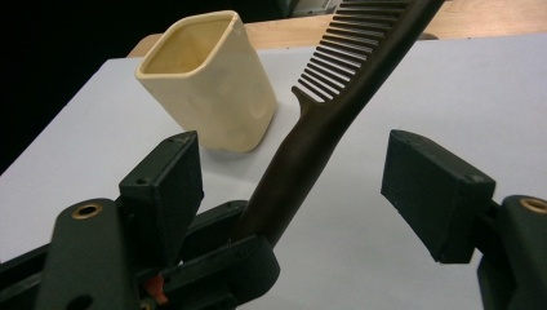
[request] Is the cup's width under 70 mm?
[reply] No.
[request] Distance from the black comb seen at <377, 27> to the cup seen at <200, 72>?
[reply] 139 mm.
